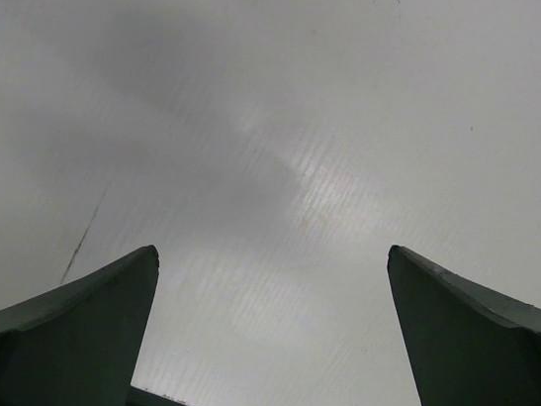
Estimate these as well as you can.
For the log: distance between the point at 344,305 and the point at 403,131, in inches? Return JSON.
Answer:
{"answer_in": 4}
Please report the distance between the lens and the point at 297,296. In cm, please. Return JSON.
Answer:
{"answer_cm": 24}
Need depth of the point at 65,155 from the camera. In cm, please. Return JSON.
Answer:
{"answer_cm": 20}
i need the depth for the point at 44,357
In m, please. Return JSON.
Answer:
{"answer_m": 0.08}
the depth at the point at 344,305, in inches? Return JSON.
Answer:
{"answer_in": 10}
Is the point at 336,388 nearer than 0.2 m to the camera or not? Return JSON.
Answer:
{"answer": false}
